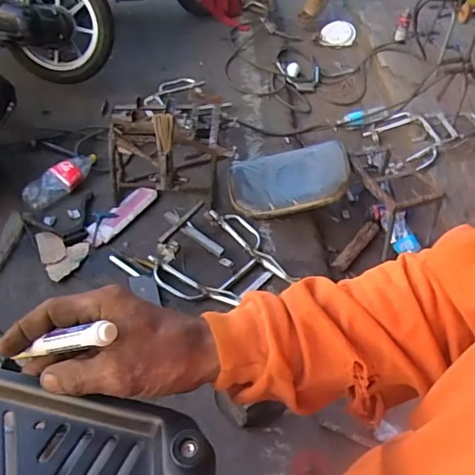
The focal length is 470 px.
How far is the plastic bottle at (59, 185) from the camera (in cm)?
184.2
